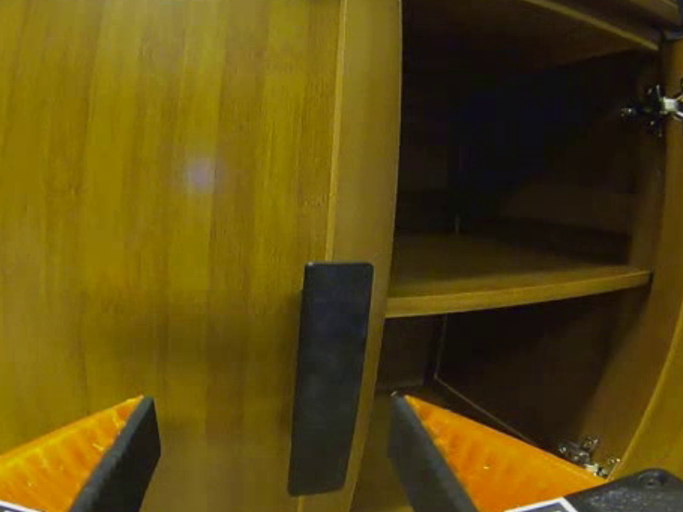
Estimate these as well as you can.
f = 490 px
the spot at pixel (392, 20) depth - 21cm.
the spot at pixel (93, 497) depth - 9cm.
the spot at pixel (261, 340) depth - 22cm.
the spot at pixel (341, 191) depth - 21cm.
